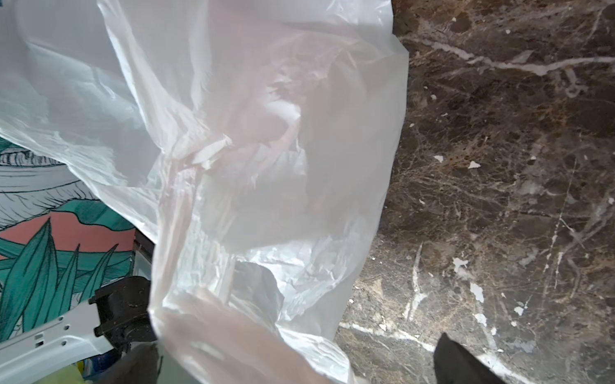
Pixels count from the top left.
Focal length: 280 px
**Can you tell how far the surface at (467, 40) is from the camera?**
0.258 meters.

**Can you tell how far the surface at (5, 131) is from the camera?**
0.184 meters.

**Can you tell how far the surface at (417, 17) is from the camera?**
0.286 meters.

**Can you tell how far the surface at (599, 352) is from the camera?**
0.197 meters.

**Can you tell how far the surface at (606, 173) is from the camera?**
0.201 meters.

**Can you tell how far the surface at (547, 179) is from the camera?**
0.219 meters.

